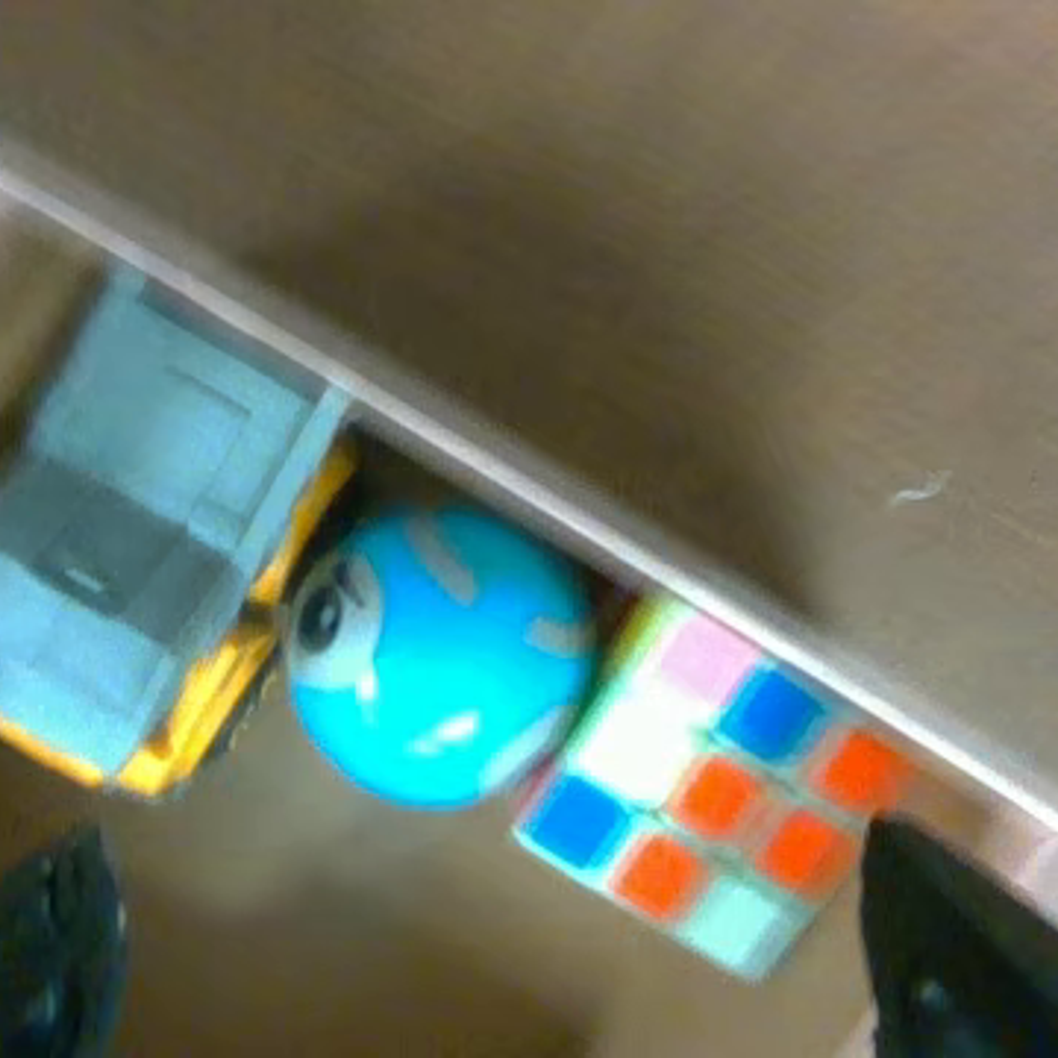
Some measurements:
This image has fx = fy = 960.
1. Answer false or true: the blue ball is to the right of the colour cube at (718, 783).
False.
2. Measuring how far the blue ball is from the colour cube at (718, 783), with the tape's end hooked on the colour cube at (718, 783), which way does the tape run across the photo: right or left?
Left.
